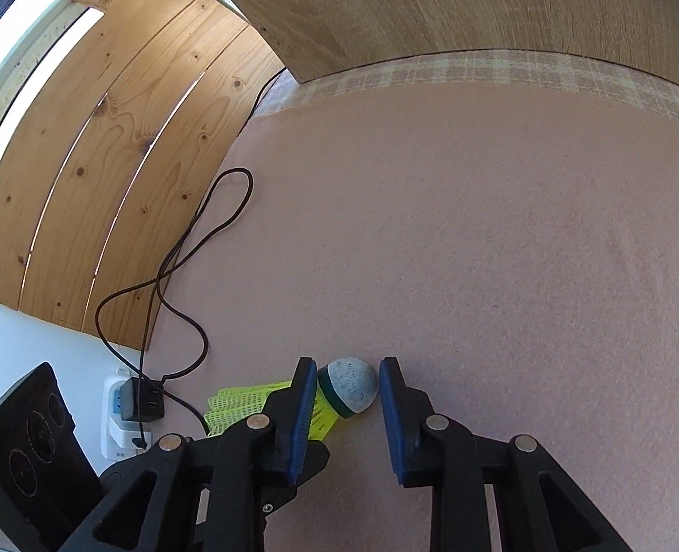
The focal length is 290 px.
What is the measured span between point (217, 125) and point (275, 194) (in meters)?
0.174

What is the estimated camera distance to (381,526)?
0.104 meters

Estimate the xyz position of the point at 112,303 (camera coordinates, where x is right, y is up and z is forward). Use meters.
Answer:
(-0.258, -0.027, 0.261)

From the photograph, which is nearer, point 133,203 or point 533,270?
point 533,270

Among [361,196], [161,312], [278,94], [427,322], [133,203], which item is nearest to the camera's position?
[427,322]

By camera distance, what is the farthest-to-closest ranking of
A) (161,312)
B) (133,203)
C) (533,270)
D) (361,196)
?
(161,312) → (133,203) → (361,196) → (533,270)

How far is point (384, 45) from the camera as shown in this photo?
20.4 centimetres

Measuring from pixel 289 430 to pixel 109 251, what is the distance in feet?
1.009

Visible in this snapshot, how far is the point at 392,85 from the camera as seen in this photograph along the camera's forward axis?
20.4 cm

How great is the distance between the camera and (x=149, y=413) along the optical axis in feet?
0.759

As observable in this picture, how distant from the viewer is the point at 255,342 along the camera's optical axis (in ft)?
0.627

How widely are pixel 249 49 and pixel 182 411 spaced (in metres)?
0.444

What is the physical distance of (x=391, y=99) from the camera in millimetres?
198

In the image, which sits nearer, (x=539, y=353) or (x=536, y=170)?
(x=539, y=353)

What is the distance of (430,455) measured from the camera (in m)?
0.065

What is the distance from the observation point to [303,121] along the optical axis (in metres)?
0.256

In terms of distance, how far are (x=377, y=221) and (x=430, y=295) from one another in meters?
0.055

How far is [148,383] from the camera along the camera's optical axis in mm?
240

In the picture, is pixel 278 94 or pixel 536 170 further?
pixel 278 94

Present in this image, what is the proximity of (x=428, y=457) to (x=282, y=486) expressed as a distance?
0.039m

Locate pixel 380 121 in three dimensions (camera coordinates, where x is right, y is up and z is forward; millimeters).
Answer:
(30, 115, 195)

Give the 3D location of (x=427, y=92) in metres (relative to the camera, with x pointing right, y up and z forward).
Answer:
(0.064, 0.136, 0.180)

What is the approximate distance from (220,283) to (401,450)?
0.213 metres
